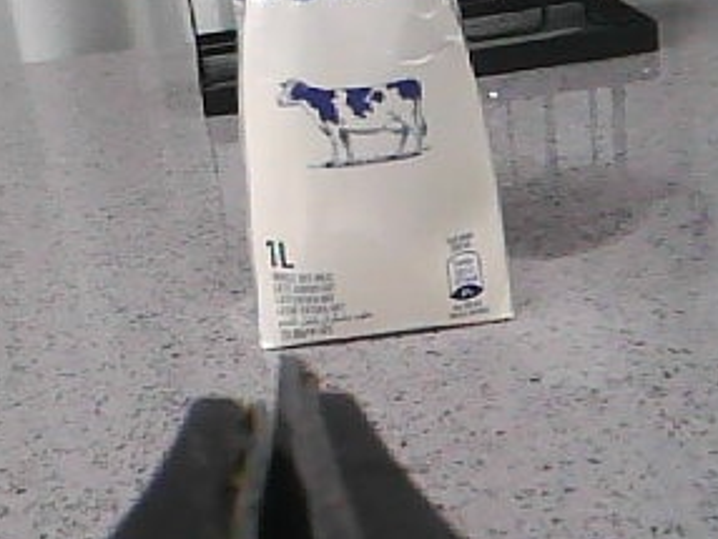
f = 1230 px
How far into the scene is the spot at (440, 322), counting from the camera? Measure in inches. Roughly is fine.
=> 14 inches
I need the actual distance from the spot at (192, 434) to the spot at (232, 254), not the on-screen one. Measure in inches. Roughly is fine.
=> 13 inches
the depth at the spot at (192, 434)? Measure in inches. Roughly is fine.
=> 4 inches
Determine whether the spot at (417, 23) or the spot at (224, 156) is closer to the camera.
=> the spot at (417, 23)
